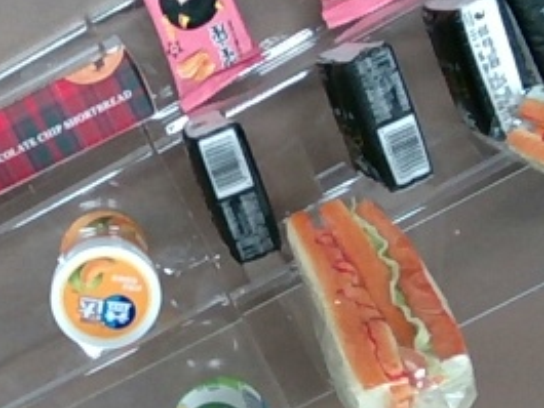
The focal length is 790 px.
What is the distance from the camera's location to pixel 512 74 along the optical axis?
429 millimetres

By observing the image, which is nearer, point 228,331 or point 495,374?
point 228,331

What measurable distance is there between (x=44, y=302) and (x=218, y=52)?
21.3 centimetres

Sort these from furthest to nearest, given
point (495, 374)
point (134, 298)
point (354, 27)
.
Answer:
point (495, 374), point (354, 27), point (134, 298)

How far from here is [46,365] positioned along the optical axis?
0.536m

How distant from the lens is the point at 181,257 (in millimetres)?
544

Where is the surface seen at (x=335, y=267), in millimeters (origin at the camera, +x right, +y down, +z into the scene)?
(28, 30, 379)

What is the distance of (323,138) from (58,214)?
187 millimetres

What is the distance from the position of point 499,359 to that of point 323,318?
0.311m

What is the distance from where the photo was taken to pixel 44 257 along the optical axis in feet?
1.738

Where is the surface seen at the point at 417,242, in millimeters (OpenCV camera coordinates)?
(102, 29, 596)

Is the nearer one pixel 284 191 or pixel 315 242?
pixel 315 242

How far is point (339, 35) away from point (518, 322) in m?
0.265

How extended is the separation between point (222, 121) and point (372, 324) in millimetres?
131

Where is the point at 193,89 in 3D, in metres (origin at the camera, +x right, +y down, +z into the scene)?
(-0.047, -0.068, 0.478)

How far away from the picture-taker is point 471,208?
59.8 cm

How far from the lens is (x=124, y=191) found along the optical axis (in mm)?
523

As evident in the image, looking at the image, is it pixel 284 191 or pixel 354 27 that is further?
pixel 284 191

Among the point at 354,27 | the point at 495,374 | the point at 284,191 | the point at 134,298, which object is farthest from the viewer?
the point at 495,374

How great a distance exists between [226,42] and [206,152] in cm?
9.7

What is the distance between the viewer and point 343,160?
1.840 feet

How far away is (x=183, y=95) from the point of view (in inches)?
18.74

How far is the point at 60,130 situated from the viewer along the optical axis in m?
0.418
